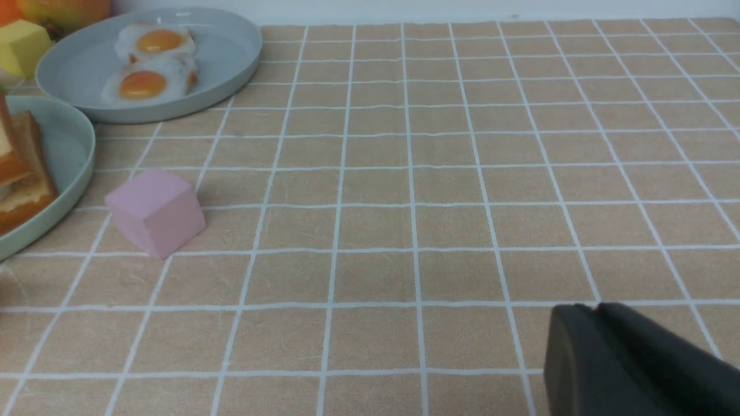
What's the actual width across the pink cube? A rough figure will do. 5 cm
